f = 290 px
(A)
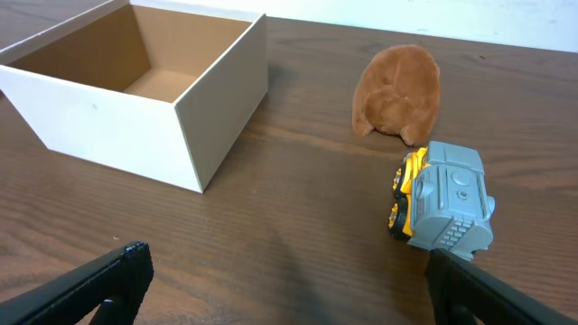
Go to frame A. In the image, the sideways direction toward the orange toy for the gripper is right.
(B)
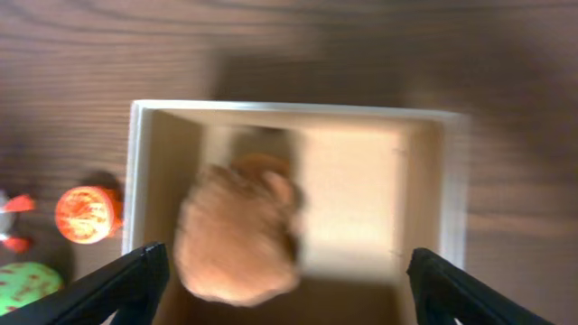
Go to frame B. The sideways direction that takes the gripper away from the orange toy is right.
